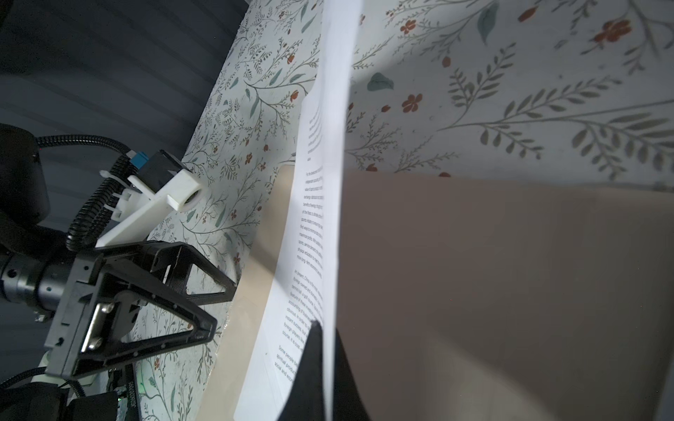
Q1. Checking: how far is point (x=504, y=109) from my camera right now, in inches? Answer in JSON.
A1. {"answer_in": 5.9}

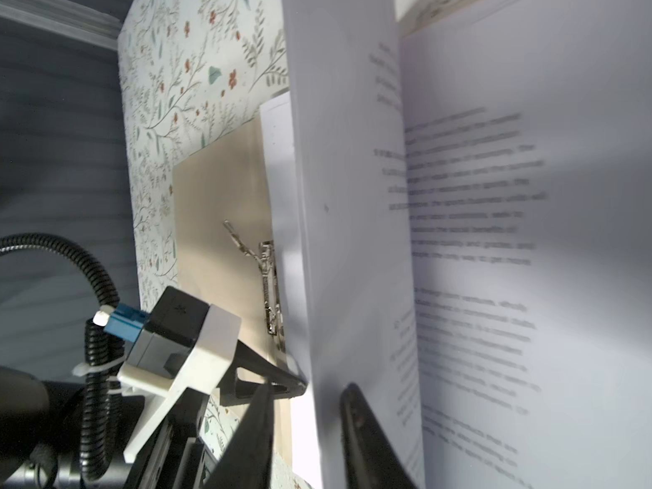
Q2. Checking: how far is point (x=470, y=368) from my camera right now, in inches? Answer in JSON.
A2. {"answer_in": 5.8}

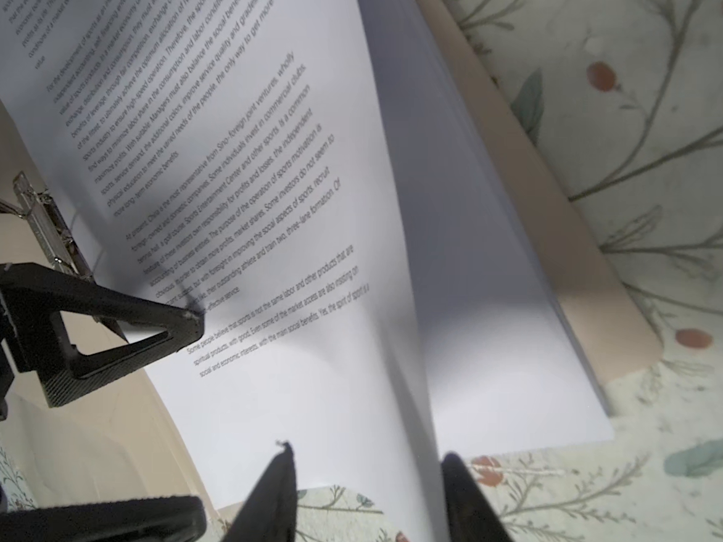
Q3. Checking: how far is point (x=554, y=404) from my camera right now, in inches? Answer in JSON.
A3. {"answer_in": 5.4}

